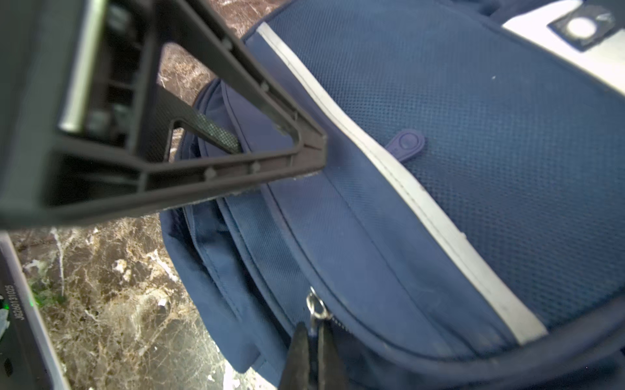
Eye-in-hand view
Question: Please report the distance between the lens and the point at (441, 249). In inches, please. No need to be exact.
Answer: 3

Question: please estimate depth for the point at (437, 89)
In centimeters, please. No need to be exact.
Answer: 11

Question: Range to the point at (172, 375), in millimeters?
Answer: 180

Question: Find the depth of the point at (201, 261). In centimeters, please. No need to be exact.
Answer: 14

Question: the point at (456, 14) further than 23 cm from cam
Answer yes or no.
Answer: No

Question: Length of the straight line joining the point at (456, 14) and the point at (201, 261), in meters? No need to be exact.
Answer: 0.21

